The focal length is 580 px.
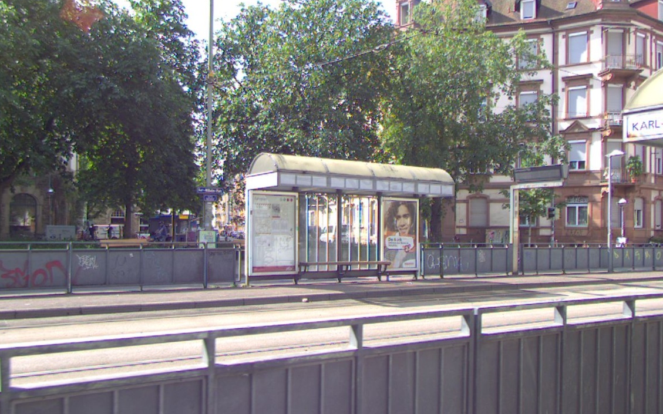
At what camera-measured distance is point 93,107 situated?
20.5 meters

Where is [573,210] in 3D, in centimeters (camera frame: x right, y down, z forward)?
(1669, 29, 4237)

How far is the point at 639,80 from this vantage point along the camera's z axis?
625cm

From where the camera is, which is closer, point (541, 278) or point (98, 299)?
point (98, 299)

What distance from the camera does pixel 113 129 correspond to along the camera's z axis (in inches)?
925

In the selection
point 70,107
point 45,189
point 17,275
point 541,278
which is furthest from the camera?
point 45,189

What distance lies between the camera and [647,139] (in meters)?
6.63

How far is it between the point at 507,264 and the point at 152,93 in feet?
43.4

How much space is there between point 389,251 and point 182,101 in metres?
13.3

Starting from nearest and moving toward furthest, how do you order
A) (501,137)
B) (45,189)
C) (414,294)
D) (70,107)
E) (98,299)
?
(98,299) → (414,294) → (70,107) → (501,137) → (45,189)

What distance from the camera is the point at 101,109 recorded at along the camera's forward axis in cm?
1852

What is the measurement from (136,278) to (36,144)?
43.2 ft

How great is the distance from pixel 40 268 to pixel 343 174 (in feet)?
21.6

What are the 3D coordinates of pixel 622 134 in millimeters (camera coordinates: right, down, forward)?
(2961, -712, 6324)

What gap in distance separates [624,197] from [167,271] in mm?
38072

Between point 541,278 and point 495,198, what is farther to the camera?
point 495,198

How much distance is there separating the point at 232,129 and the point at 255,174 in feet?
47.9

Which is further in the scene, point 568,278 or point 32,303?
point 568,278

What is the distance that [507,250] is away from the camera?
18582mm

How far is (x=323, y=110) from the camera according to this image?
24194 mm

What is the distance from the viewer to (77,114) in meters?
21.5

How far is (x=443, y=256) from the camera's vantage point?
55.5ft

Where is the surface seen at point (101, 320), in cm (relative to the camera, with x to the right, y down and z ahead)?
(-349, 165, 842)
